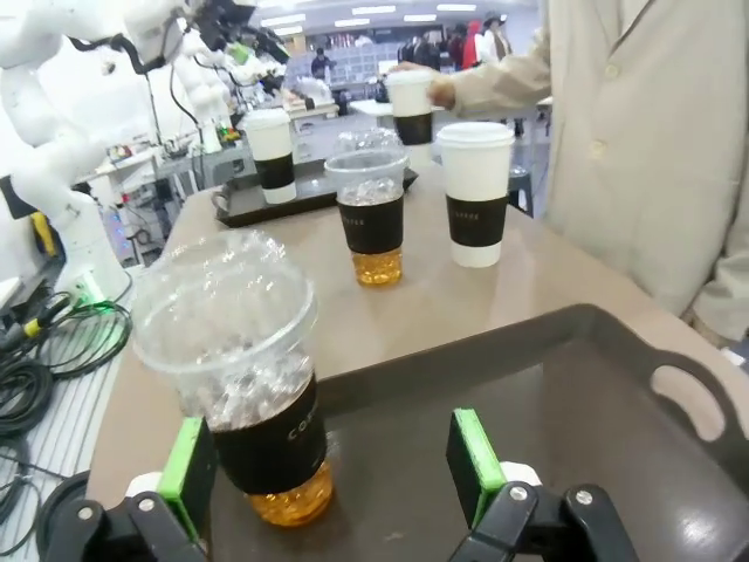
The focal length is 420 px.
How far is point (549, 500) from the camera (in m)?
0.09
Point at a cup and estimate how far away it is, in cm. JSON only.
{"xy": [476, 149], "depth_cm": 42.5}
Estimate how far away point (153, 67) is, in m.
0.55
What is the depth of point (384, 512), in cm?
25.2
